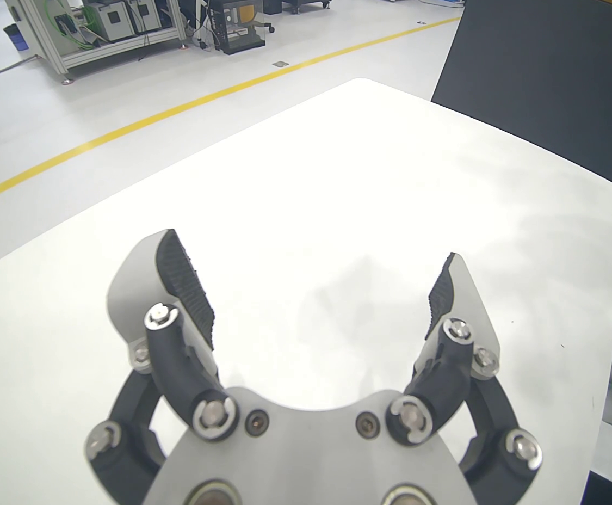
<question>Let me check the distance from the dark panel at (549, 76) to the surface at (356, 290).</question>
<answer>102.4 cm</answer>
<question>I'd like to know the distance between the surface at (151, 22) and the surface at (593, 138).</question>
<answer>326.5 cm</answer>
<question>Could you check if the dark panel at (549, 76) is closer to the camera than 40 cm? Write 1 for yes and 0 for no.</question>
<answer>0</answer>
